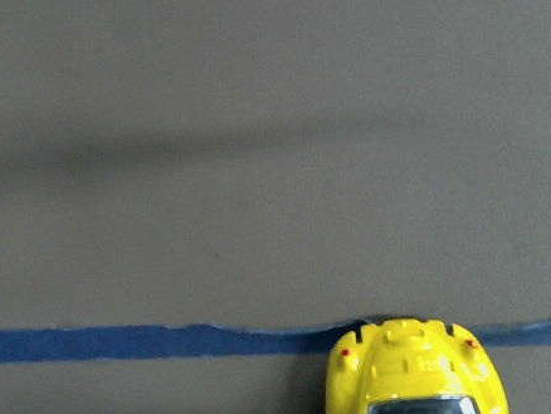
distance camera to the spot at pixel [351, 330] = 6.8 inches
estimated depth of the spot at pixel [371, 50] = 7.0 inches
distance camera to the spot at pixel [447, 209] = 6.8 inches
depth at the spot at pixel [253, 30] = 7.2 inches
depth to the spot at pixel [303, 174] = 7.0 inches
the spot at pixel [72, 140] distance from viewpoint = 7.3 inches
the spot at pixel [234, 113] distance from lens = 7.1 inches
